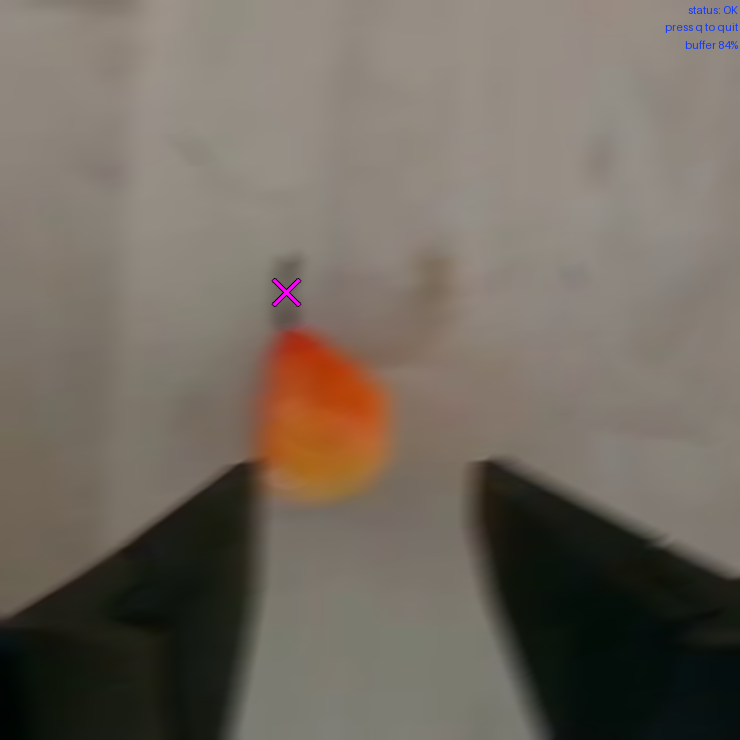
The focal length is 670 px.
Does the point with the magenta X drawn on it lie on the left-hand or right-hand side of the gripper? left
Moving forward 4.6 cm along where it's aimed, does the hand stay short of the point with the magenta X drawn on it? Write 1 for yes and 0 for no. 1
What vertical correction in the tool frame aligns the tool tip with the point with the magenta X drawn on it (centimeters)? up: 1.8
